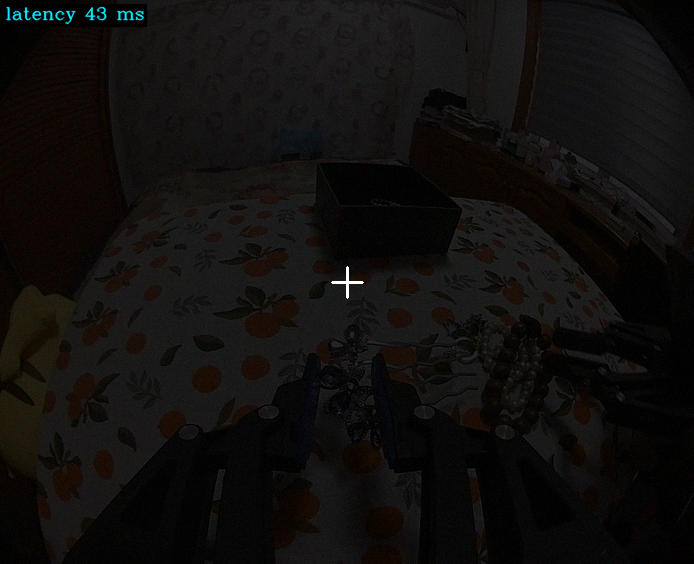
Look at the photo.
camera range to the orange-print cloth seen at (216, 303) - 19.9 centimeters
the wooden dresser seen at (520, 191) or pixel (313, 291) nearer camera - pixel (313, 291)
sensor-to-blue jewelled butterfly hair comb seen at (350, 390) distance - 11.2 centimeters
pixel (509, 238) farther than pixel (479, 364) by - 15.5 centimeters
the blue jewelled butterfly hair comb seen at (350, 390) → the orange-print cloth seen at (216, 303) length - 14.3 centimeters
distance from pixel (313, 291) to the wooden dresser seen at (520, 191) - 150.3 centimeters
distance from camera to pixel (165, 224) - 28.3 centimeters
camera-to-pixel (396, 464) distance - 6.6 centimeters
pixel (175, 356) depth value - 16.0 centimeters
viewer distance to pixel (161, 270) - 22.1 centimeters
